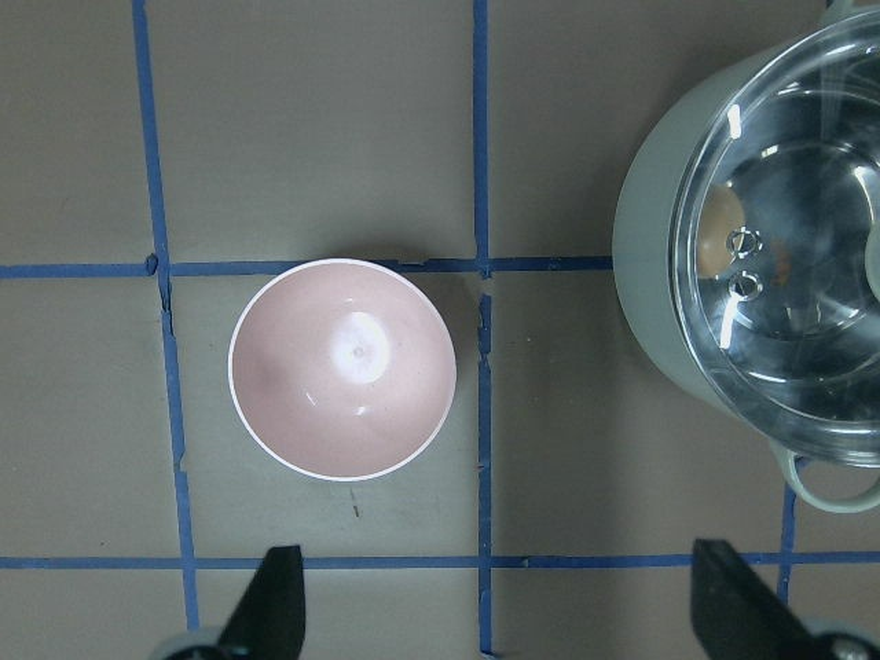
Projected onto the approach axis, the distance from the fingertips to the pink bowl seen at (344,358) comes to 314 millimeters.
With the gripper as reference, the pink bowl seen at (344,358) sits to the left.
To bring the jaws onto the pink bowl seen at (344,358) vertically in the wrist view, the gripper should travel 5 millimeters up.
